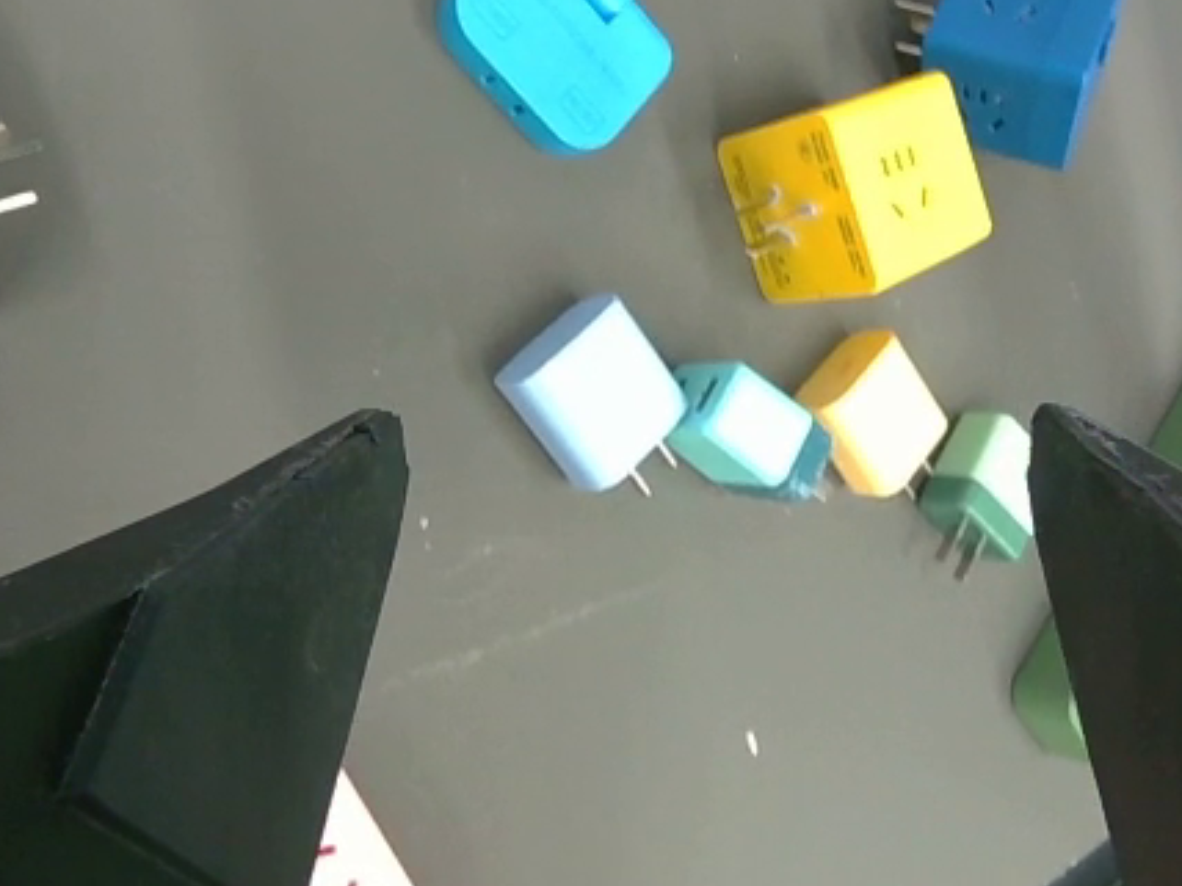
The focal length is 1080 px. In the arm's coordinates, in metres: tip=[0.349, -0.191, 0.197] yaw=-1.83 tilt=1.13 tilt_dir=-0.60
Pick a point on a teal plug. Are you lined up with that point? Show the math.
Teal plug: pixel (976, 492)
Where the gripper would land if lowered straight down: (340, 446)
Offset right in the picture ≈ 0.229 m
Offset up in the picture ≈ -0.016 m
Picture right, in the arm's axes = (cos(yaw), sin(yaw)) = (cos(-1.83), sin(-1.83)) = (-0.256, -0.967)
Picture up, in the arm's axes = (-sin(yaw), cos(yaw)) = (0.967, -0.256)
Move = offset right × picture right + offset up × picture up = 0.229 × (-0.256, -0.967) + (-0.016) × (0.967, -0.256) = (-0.074, -0.217) m
New position = tip + move = (0.349, -0.191) + (-0.074, -0.217) = (0.275, -0.408) m
Length of the move = √((-0.074)² + (-0.217)²) = 0.229 m
Lined up (within 0.02 m)? 0.229 ≥ 0.02, so no
